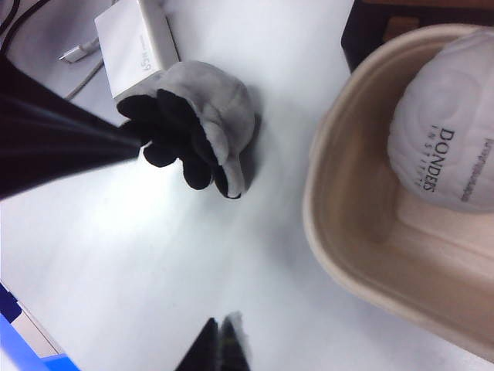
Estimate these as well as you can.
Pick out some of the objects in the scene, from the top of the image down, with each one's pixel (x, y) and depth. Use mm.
1. white power adapter: [137, 43], 233 mm
2. white USB cable: [80, 51], 291 mm
3. gray plush toy: [196, 113], 167 mm
4. white brain-shaped ball: [441, 144], 126 mm
5. beige container: [430, 267], 170 mm

